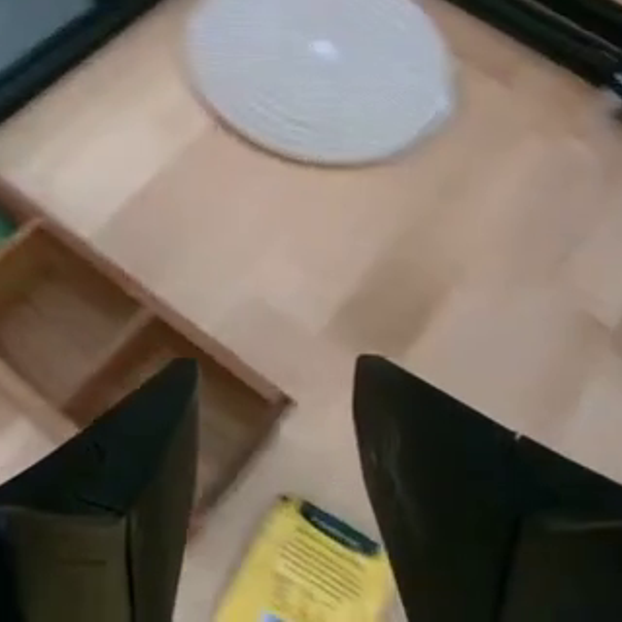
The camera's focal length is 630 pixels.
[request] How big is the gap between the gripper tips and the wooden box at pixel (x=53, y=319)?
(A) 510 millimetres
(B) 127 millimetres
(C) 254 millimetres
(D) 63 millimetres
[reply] C
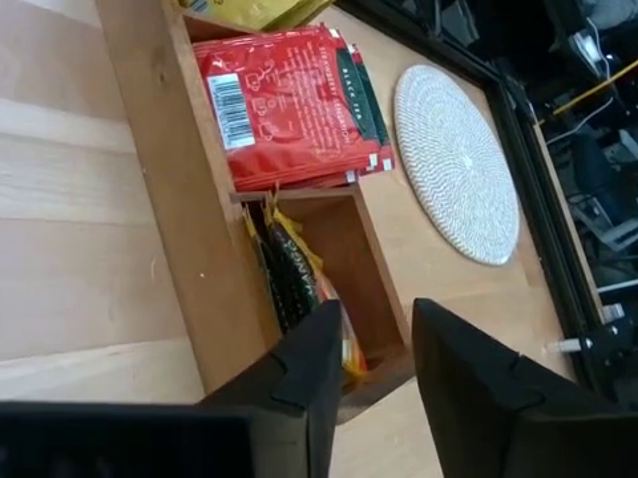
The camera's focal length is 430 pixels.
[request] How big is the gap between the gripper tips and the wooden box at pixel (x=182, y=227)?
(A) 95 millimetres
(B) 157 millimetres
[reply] A
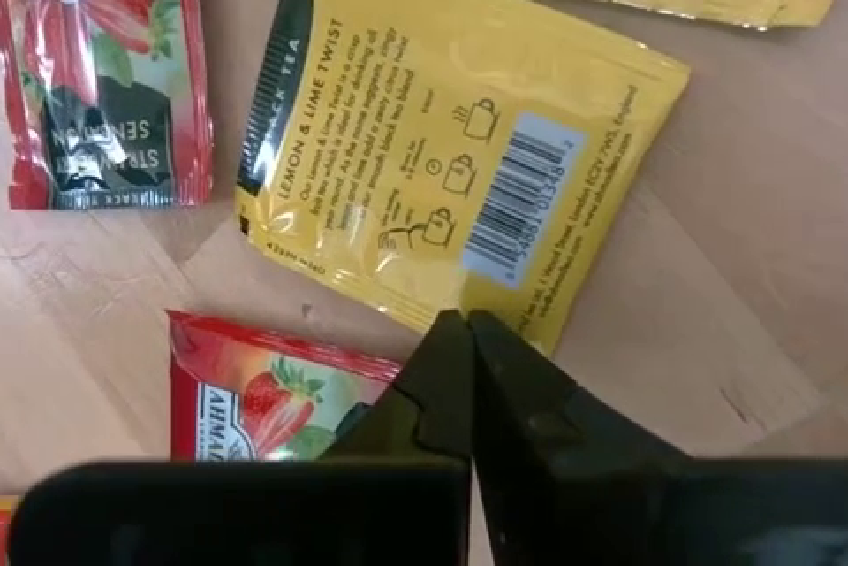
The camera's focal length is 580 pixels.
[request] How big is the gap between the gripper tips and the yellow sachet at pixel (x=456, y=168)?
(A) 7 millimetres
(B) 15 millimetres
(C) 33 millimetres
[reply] C
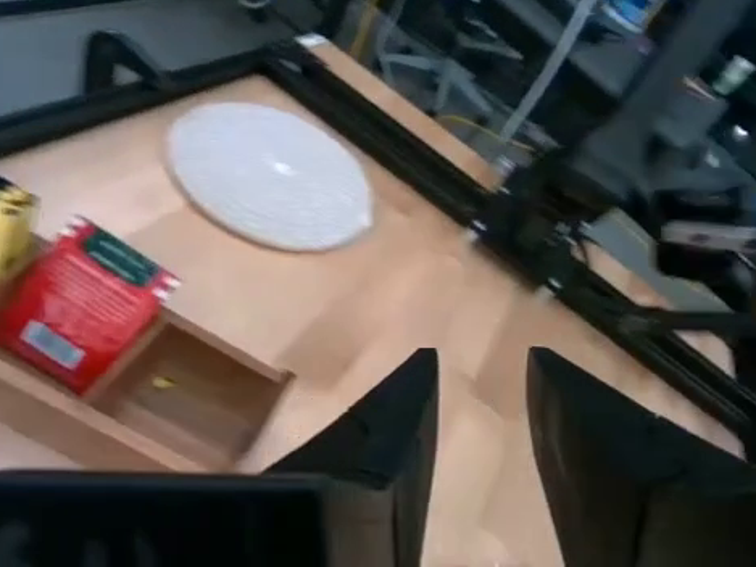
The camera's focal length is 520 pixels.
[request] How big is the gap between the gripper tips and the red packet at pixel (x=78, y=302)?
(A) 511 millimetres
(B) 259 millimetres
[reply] B
